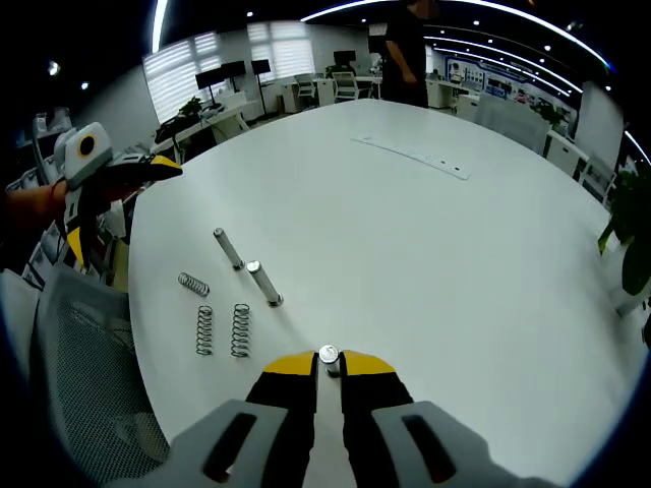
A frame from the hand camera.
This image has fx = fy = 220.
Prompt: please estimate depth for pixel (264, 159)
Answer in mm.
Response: 454

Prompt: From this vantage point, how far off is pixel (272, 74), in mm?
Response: 3506

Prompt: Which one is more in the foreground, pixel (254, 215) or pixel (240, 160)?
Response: pixel (254, 215)

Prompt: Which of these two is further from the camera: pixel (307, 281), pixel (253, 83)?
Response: pixel (253, 83)

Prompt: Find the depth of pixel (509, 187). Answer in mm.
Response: 310

